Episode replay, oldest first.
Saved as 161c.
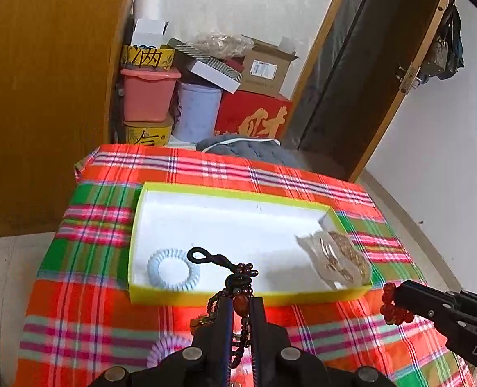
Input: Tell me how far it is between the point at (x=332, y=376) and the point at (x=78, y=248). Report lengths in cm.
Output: Around 26.6 cm.
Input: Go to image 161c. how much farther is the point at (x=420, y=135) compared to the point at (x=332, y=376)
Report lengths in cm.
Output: Around 147.0 cm deeper.
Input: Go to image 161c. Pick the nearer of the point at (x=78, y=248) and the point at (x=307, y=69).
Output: The point at (x=78, y=248).
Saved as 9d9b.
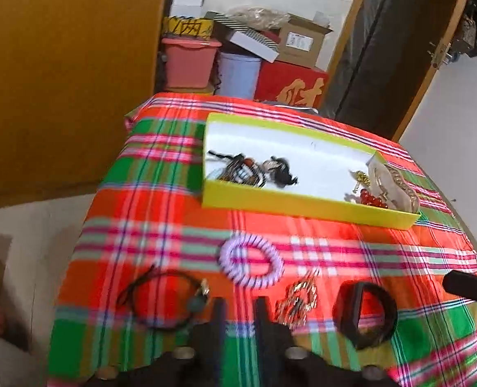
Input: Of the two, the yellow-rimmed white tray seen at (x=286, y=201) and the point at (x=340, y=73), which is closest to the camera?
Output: The closer one is the yellow-rimmed white tray seen at (x=286, y=201).
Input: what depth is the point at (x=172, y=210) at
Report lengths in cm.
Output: It's about 22.7 cm away.
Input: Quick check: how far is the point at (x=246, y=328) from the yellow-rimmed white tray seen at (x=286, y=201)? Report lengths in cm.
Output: approx 12.5 cm
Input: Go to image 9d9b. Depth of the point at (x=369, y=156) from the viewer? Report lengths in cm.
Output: 38.3 cm.
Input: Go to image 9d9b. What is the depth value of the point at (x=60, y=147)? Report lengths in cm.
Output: That's 67.7 cm.
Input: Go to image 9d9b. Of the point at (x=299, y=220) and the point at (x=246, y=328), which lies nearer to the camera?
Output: The nearer one is the point at (x=246, y=328).
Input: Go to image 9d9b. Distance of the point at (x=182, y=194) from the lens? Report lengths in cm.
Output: 24.5 cm from the camera.
